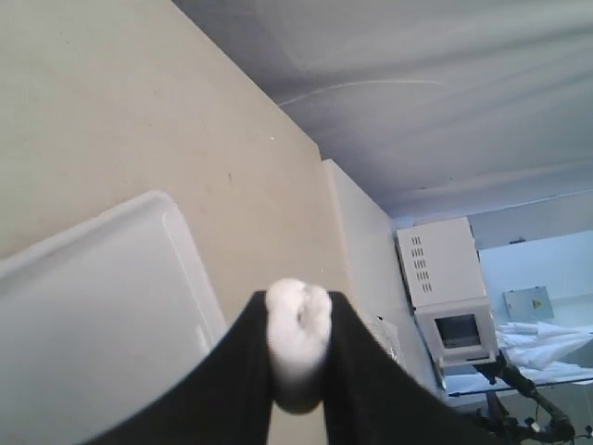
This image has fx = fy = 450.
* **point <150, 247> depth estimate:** 33.6 cm.
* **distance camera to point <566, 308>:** 459.8 cm.
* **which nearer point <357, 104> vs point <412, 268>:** Point <357, 104>.
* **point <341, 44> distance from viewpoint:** 79.6 cm.
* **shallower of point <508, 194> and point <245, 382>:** Point <245, 382>.
